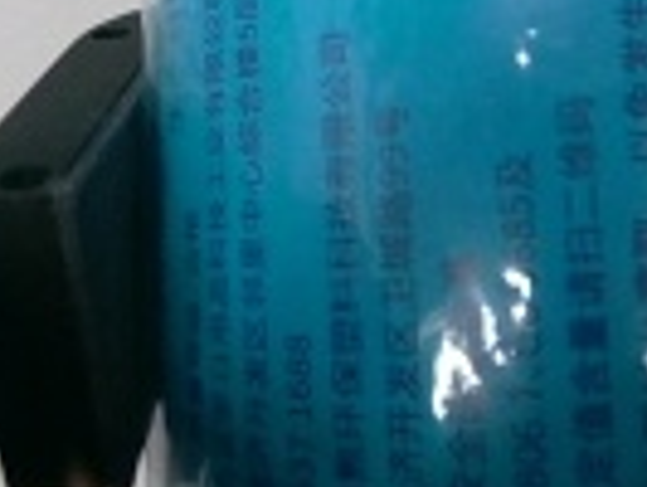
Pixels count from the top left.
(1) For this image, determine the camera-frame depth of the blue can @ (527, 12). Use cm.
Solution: 6.7
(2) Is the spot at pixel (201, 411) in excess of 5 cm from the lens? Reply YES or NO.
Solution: YES
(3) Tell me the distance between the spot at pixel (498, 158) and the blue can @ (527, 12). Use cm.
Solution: 1.0
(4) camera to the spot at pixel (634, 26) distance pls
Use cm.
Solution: 6.6
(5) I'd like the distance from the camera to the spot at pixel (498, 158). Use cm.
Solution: 6.8
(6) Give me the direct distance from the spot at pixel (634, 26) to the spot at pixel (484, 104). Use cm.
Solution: 1.1
